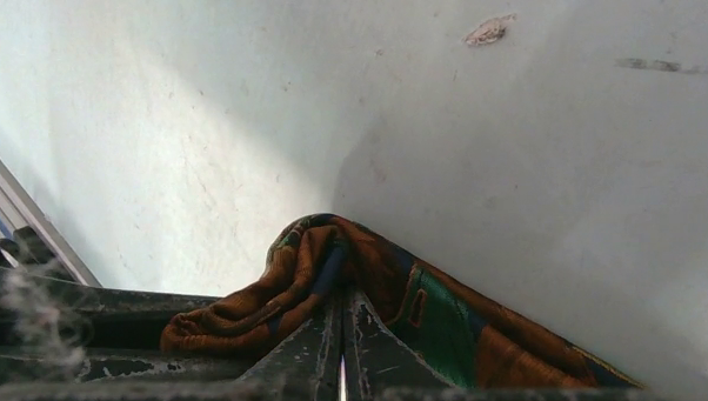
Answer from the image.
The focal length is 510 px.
### Give me the depth of the point at (416,326).
13.0 centimeters

### Estimate the camera's range to the point at (405,255).
13.3 centimeters

### the depth at the point at (560,376)?
10.9 centimeters

### Which sits closer to the camera, the point at (480,113) or the point at (340,79), in this frame?
The point at (480,113)

### Estimate the distance between the camera and the point at (449,95).
11.2 centimeters

### Looking at this photo, what's the depth of the point at (260,349)?
10.7 centimeters

